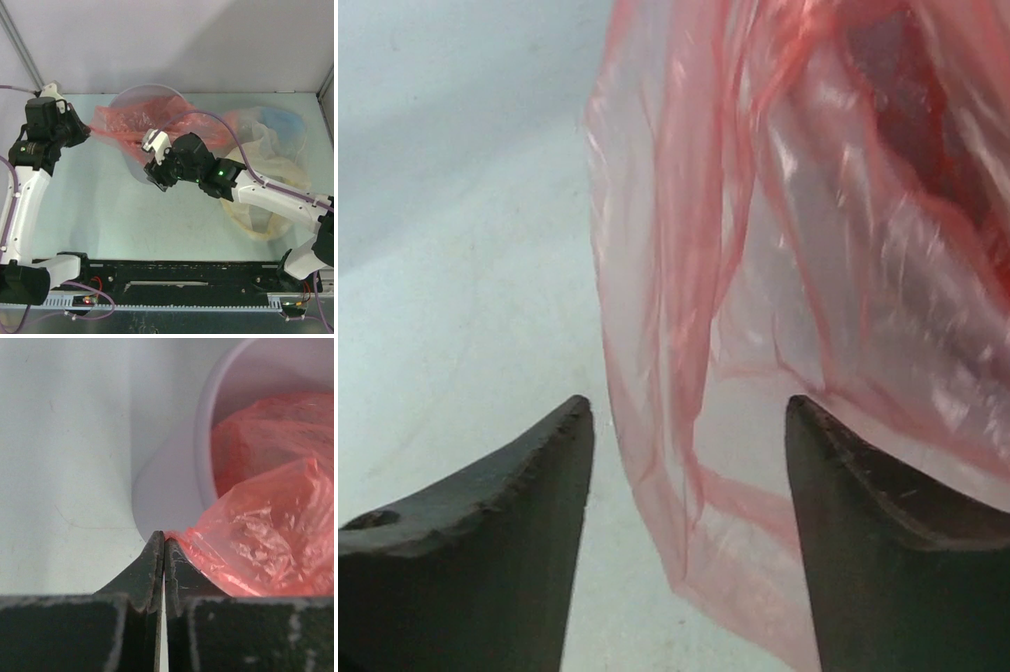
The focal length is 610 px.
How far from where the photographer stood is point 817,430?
0.12m

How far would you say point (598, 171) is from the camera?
15.34 inches

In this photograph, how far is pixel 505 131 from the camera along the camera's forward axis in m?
0.39

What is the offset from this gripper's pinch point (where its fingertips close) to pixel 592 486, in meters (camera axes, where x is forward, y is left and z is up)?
(0.199, 0.049, -0.069)

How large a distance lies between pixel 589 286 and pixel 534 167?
0.09 metres

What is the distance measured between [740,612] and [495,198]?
0.945 feet

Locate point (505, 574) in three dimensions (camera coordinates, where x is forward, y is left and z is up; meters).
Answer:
(0.081, 0.023, -0.032)

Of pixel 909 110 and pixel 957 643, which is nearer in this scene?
pixel 957 643

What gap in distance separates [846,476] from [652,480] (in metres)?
0.26

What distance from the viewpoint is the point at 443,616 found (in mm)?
62

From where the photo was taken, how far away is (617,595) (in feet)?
1.10

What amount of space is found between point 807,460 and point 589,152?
319 mm

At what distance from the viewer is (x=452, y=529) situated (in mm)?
70

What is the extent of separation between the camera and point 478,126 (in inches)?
15.50

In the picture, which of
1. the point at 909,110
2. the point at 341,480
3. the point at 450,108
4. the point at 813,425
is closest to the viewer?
the point at 813,425

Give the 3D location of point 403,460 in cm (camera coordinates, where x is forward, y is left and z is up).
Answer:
(34.7, 15.4, -7.2)

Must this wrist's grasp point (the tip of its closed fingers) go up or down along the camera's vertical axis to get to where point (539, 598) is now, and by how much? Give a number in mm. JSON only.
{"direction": "down", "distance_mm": 26}

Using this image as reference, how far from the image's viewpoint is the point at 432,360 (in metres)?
0.36

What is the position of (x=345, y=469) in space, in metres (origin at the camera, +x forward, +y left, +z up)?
(0.345, 0.186, -0.076)

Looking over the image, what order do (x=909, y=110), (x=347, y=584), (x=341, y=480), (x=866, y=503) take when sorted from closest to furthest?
1. (x=347, y=584)
2. (x=866, y=503)
3. (x=909, y=110)
4. (x=341, y=480)

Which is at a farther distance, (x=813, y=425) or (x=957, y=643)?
(x=813, y=425)

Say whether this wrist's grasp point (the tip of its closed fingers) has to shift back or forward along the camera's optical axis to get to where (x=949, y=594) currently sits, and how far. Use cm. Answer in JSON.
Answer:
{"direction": "back", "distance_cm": 9.3}

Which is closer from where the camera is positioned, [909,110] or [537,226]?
[909,110]

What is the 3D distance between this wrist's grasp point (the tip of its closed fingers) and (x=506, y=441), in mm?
229

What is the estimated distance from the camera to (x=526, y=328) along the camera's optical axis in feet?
1.20

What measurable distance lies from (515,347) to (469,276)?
0.05 metres

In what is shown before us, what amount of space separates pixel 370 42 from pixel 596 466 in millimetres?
318
